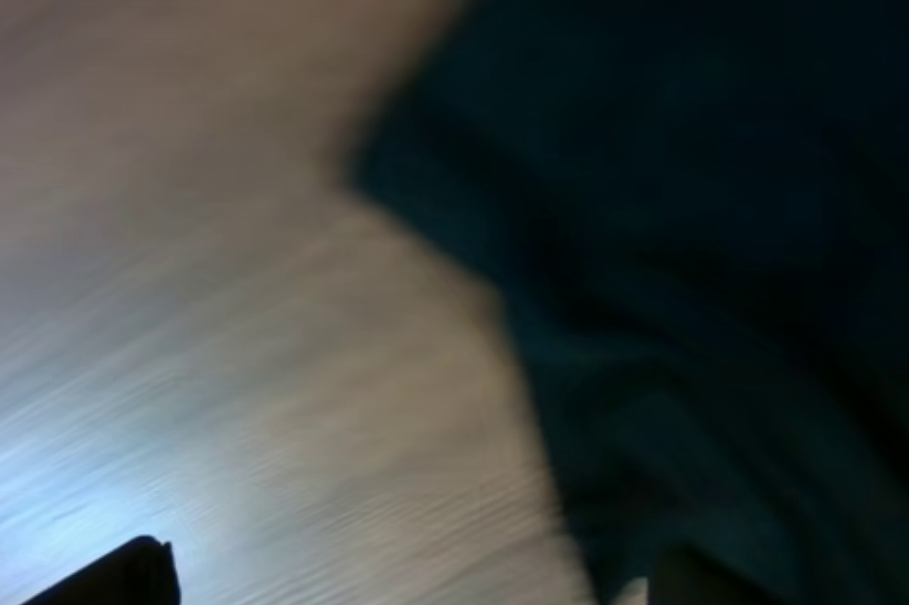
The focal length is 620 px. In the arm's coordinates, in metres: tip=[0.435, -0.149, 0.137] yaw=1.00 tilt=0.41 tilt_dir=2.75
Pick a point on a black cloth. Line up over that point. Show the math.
Black cloth: at (717, 174)
Going straight down, the gripper lands at: (443, 420)
Gap right in the picture ≈ 0.099 m
Gap up in the picture ≈ 0.093 m
Picture right, in the arm's axes = (cos(yaw), sin(yaw)) = (cos(1.00), sin(1.00)) = (0.540, 0.841)
Picture up, in the arm's axes = (-sin(yaw), cos(yaw)) = (-0.841, 0.540)
Move = gap right * picture right + gap up * picture up = 0.099 * (0.540, 0.841) + 0.093 * (-0.841, 0.540) = (-0.025, 0.133) m
Goal = tip + move = (0.435, -0.149) + (-0.025, 0.133) = (0.410, -0.016) m
Length of the move = sqrt((-0.025)^2 + 0.133^2) = 0.135 m
Lined up to begin with (within 0.02 m)? 0.135 >= 0.02, so no
